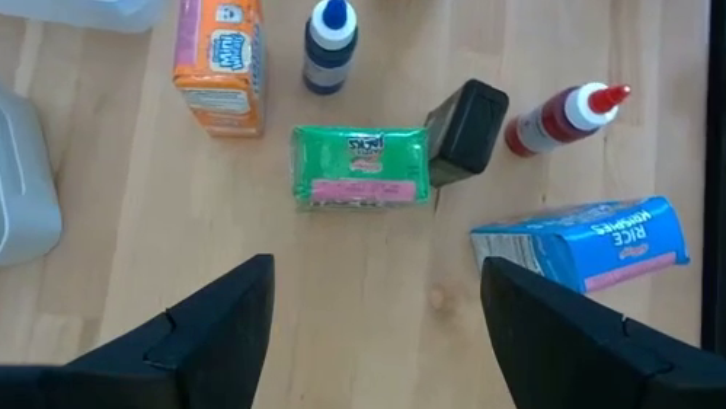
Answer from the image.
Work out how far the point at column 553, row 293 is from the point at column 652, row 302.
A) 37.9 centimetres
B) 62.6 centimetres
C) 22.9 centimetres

A

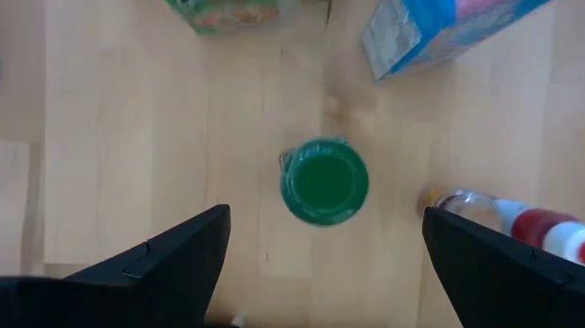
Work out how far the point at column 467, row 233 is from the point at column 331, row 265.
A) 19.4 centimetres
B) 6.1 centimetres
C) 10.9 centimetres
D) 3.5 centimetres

A

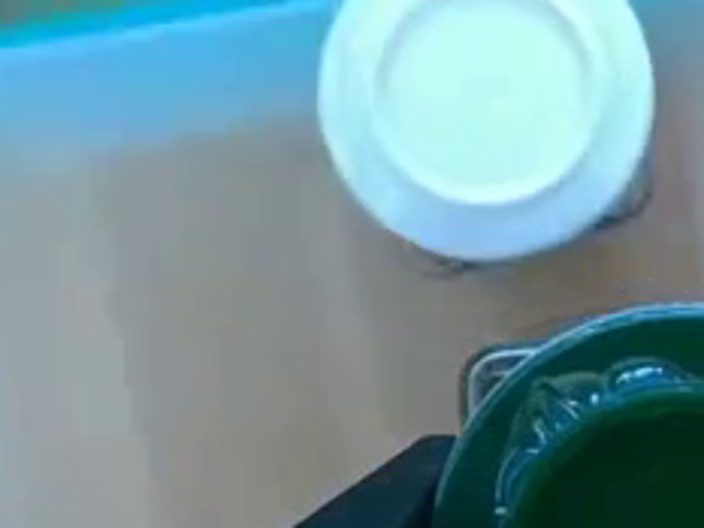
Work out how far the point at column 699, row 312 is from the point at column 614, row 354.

0.8 centimetres

